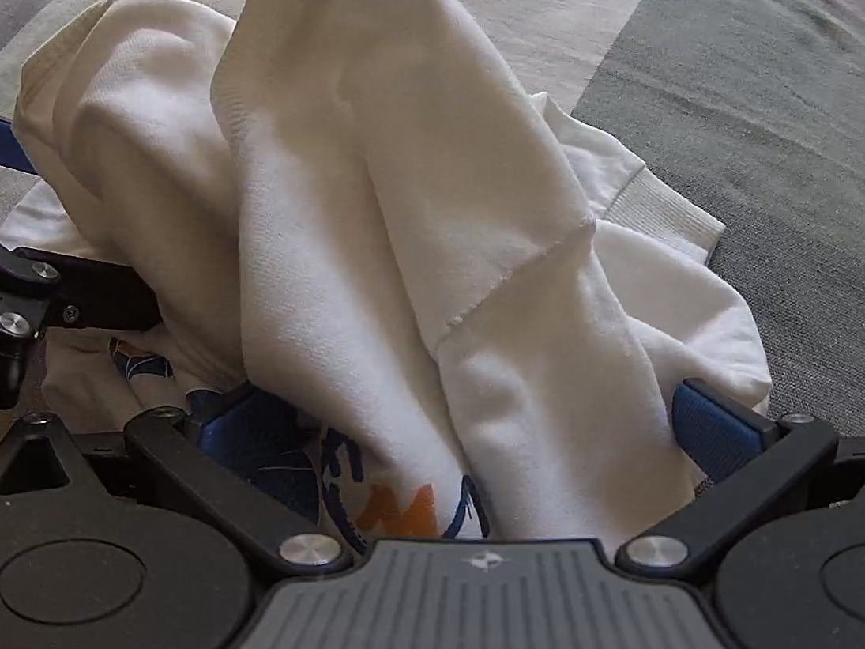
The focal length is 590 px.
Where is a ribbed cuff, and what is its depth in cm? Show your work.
Pixel: (648, 209)
Opposite edges: (621, 191), (716, 244)
Span in pixels = √((716 - 621)² + (244 - 191)²) = 109 px
True span ≈ 4.4 cm
Depth = focal length × true span / span in pixels = 590 × 4.4 / 109 = 23.8 cm
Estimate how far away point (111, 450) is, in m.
0.076
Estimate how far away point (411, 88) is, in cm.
11.8
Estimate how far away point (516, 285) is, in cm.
12.1
